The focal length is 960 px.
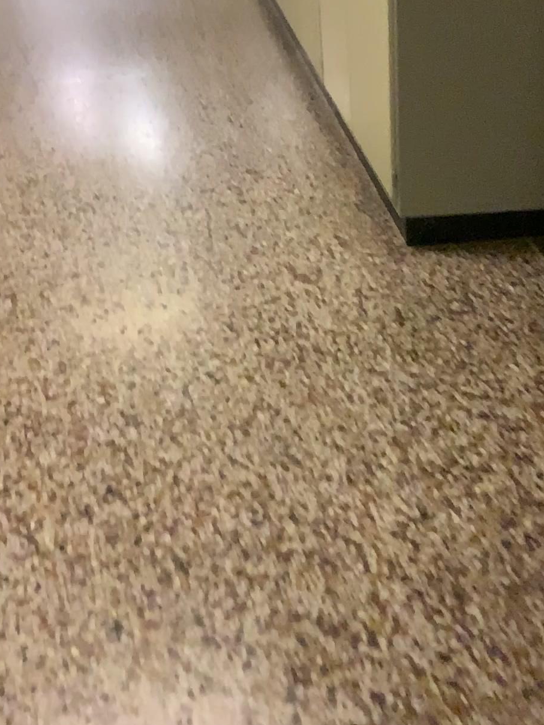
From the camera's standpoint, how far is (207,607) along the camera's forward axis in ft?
5.96

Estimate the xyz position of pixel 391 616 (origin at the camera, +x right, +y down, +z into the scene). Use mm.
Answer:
(216, 452, 1757)

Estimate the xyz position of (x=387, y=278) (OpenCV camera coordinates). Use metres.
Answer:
(0.33, -0.24, 2.76)

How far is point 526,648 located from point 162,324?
136 centimetres

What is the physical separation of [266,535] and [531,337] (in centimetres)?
93

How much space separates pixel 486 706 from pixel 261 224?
1.87 m

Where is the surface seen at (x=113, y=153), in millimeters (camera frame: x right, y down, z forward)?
(-630, -828, 3764)

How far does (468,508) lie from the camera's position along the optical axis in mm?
1959

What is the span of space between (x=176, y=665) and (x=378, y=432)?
720 mm

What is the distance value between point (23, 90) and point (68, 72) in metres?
0.29

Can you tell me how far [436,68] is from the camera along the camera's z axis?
103 inches

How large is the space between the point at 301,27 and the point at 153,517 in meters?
3.11

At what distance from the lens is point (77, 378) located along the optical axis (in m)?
2.48

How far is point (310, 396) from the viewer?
7.63 ft

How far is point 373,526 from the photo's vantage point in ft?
6.37

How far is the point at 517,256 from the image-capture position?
2.82m

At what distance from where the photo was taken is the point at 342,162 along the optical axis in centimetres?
349

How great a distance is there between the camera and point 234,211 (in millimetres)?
3218
